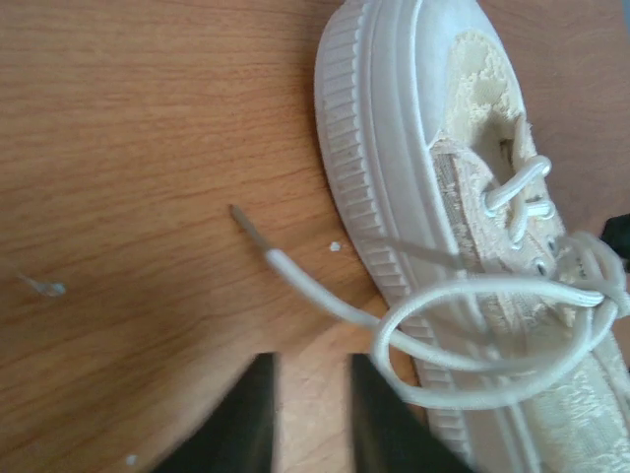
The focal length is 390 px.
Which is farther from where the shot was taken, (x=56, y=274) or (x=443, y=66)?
(x=443, y=66)

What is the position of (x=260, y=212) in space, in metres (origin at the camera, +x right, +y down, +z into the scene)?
(-0.018, -0.009, 0.136)

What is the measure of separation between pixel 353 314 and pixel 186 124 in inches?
3.44

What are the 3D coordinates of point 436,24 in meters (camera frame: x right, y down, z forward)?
(0.041, -0.071, 0.126)

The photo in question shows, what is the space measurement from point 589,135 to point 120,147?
39.2cm

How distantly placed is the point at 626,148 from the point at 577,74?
0.12 m

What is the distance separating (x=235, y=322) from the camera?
0.410ft

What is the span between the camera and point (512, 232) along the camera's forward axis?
133mm

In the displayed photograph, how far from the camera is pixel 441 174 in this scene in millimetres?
125

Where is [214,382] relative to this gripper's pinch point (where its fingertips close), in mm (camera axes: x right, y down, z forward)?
(-31, 10, 23)

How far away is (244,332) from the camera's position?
0.13 metres

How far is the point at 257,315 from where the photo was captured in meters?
0.13

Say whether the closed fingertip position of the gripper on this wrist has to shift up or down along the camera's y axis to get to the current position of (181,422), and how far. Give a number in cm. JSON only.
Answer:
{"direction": "down", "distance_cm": 1.9}

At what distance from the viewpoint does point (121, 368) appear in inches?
4.09

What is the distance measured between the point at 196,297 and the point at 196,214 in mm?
26

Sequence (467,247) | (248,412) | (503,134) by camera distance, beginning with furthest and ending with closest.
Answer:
(503,134)
(467,247)
(248,412)

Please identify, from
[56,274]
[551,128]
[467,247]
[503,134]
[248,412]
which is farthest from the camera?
[551,128]

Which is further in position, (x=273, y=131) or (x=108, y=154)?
(x=273, y=131)

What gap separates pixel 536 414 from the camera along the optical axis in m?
0.13

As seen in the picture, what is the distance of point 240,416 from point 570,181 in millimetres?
334

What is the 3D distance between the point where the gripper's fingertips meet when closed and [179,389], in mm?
44

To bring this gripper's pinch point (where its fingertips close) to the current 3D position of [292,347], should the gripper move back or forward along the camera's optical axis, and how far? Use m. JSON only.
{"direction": "forward", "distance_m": 0.040}

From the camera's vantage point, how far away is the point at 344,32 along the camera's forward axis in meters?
0.14

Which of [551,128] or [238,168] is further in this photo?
[551,128]

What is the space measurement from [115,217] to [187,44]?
0.211 feet

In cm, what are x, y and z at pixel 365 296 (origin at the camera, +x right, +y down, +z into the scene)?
(2.2, 2.4, 15.9)

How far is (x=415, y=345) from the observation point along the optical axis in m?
0.12
